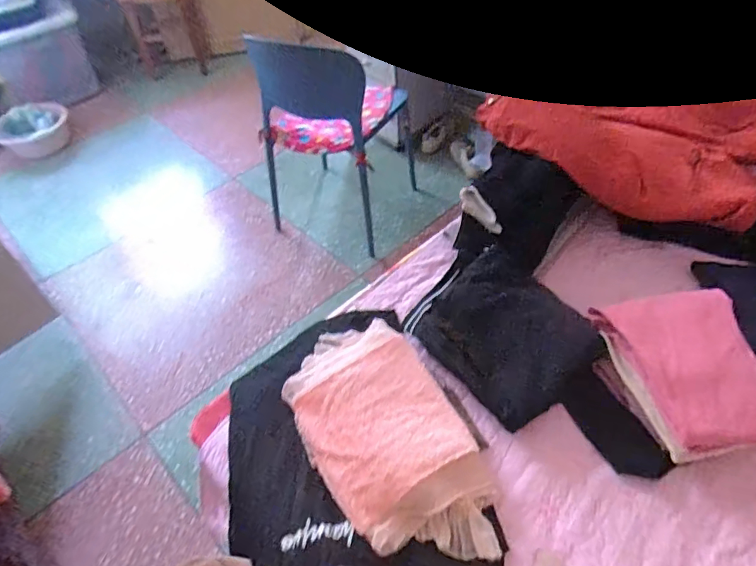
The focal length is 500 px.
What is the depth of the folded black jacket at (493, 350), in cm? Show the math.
Edge pixels: (444, 287), (560, 400)
Actual size ~ 31.7 cm
Apparent size = sqrt((560 - 444)**2 + (400 - 287)**2) = 162 px
Distance = focal length * actual size / apparent size = 500 * 31.7 / 162 = 97.8 cm
